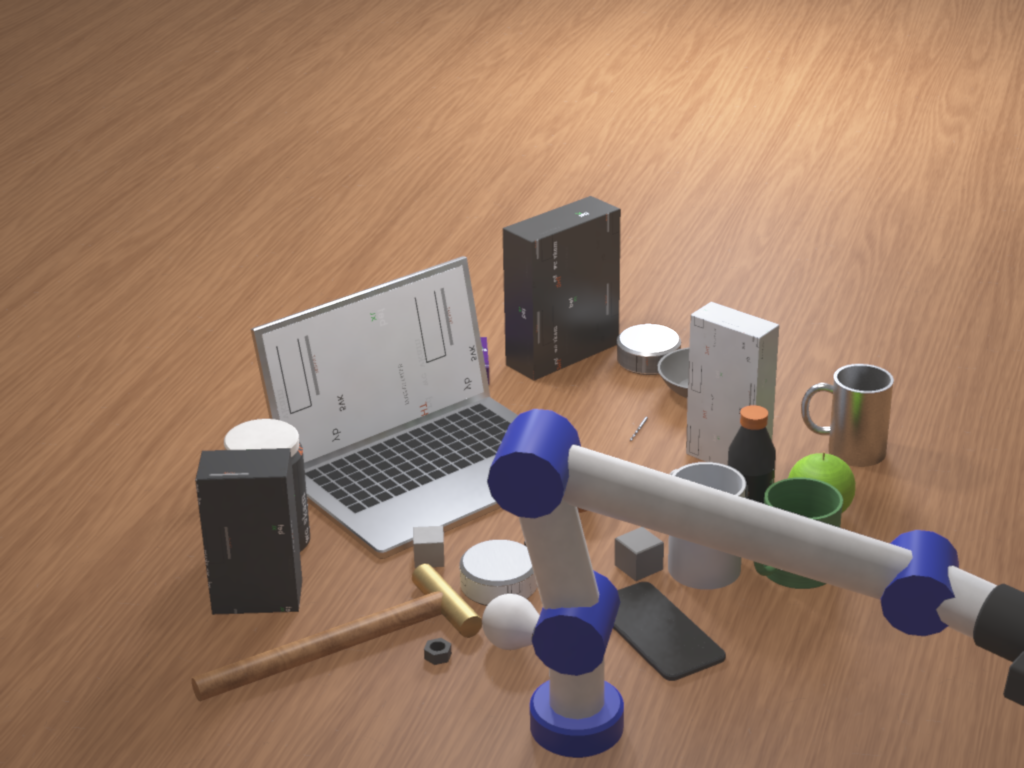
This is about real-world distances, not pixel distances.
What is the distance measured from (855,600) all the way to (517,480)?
0.525 meters

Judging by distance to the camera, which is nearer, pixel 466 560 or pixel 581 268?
pixel 466 560

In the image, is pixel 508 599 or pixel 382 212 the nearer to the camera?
pixel 508 599

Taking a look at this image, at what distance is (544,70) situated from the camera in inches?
134.53

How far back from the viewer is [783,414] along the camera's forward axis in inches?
90.04

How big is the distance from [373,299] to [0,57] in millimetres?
1680

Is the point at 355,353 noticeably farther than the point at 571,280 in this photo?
No

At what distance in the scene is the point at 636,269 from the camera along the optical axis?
266.0cm

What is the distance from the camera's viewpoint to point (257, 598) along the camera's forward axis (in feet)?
6.336

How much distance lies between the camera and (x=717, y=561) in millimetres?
1947

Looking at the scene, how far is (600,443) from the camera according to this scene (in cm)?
223.4

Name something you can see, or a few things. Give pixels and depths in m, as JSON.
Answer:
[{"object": "bulb", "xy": [510, 622], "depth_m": 1.844}, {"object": "box", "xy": [727, 377], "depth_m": 2.115}]

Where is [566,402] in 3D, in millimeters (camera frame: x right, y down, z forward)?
(70, 24, 2324)

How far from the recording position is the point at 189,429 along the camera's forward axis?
228.2 cm

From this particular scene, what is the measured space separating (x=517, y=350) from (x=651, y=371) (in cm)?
17.8

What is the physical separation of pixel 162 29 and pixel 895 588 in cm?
244.0

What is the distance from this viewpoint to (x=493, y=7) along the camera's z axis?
12.329 ft

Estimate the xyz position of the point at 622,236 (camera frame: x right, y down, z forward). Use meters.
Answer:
(0.169, -0.226, 2.762)
